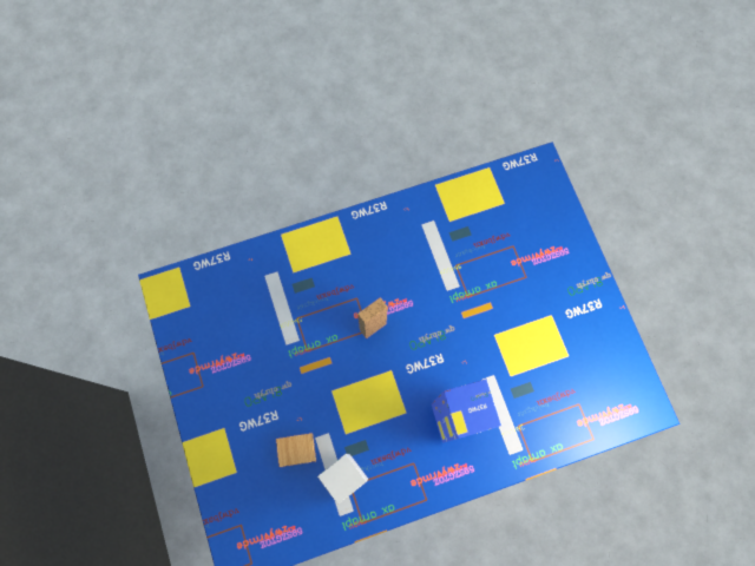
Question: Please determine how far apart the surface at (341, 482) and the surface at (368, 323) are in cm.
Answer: 22.7

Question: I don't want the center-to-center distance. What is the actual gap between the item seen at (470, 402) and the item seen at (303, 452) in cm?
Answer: 19.0

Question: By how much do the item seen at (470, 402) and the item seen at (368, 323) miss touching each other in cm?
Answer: 14.4

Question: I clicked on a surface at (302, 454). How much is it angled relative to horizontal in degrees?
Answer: 0

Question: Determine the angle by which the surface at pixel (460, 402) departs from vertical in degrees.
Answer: 90

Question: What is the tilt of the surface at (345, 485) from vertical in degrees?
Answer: 90

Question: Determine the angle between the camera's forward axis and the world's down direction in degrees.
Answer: 15

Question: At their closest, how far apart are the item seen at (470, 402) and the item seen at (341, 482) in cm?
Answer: 12.7

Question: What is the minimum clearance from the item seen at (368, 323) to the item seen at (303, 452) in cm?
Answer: 17.0

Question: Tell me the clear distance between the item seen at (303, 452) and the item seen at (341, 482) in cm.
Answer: 2.4

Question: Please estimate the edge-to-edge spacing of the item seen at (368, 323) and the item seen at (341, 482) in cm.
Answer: 18.2

